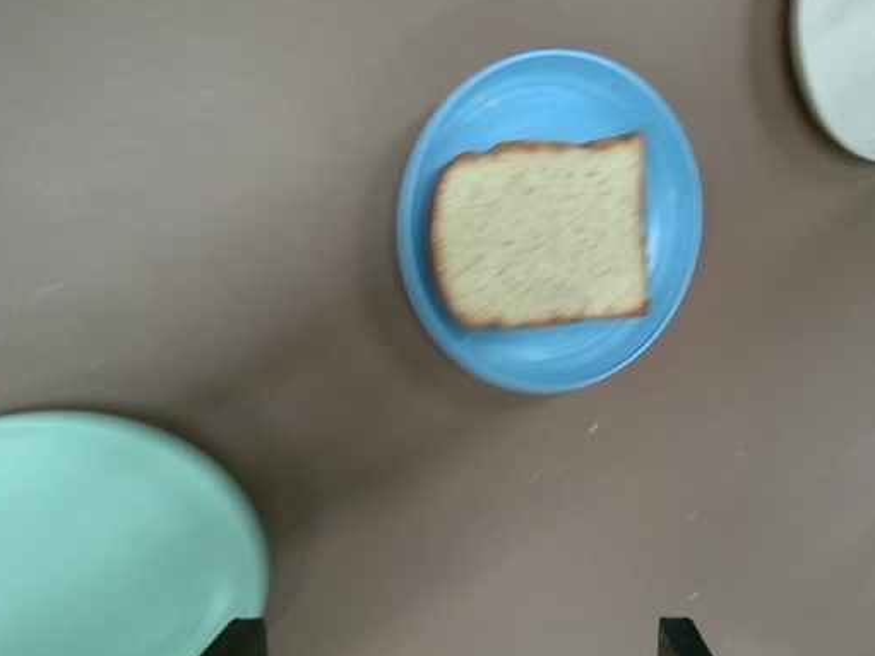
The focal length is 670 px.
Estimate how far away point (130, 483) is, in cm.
35.3
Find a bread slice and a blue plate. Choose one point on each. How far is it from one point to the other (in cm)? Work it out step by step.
Bread slice: at (538, 226), depth ≈ 39.6 cm
Blue plate: at (538, 95), depth ≈ 39.2 cm
Offset in the image plane ≈ 7.8 cm
Depth offset = 39.6 − 39.2 = 0.4 cm
Straight-line distance = √(offset in the image plane² + depth offset²) = √(7.8² + 0.4²) = 7.8 cm
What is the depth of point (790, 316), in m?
0.52
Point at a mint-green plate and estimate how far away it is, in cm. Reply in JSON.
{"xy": [108, 543], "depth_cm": 35.8}
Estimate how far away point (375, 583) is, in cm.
43.5
